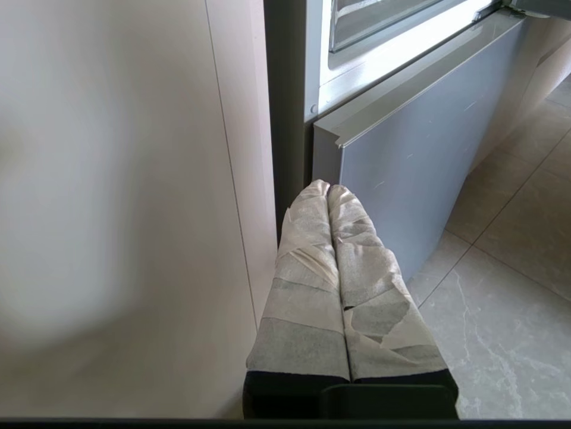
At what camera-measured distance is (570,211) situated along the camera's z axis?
1.324m

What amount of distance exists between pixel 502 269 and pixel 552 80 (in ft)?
3.223

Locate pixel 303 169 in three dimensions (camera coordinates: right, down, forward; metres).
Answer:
(0.023, -0.057, 0.492)

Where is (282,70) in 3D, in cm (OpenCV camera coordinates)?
(-0.3, -15.5, 41.7)

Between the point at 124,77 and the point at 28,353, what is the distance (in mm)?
242

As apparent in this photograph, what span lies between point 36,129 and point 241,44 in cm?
18.2

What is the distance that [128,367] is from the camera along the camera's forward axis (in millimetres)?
441

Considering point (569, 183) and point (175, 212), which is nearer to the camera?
point (175, 212)

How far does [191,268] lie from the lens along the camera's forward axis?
445 mm

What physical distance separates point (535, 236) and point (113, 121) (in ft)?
4.518

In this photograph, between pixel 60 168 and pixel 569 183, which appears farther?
pixel 569 183

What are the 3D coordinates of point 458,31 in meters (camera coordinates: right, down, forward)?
(0.293, -0.310, 0.646)

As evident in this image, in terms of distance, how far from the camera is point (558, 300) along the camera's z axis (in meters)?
1.113

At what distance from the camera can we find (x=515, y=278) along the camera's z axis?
3.819 ft

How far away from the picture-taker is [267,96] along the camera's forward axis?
408 millimetres

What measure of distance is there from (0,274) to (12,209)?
0.172ft

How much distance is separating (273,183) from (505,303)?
3.074 feet

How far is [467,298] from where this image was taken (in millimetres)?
1126

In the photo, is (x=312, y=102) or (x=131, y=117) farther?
(x=312, y=102)

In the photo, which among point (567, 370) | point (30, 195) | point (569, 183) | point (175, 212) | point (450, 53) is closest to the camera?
point (30, 195)

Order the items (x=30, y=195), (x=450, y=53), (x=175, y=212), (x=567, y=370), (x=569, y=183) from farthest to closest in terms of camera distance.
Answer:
(x=569, y=183)
(x=567, y=370)
(x=450, y=53)
(x=175, y=212)
(x=30, y=195)

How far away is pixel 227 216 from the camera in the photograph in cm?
45.4

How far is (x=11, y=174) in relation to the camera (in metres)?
0.250
